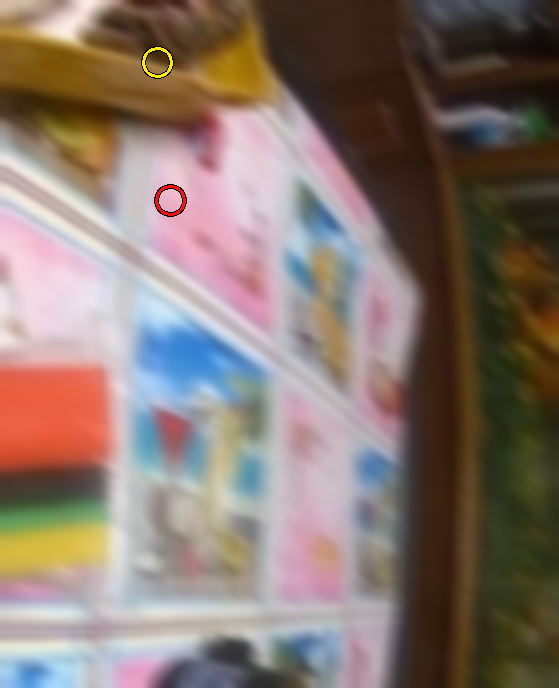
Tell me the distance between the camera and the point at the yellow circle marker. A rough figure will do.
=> Roughly 271 mm from the viewpoint.
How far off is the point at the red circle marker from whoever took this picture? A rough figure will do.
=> Estimated at 307 mm.
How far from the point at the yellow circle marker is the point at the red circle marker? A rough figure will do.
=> Looks like 68 mm.
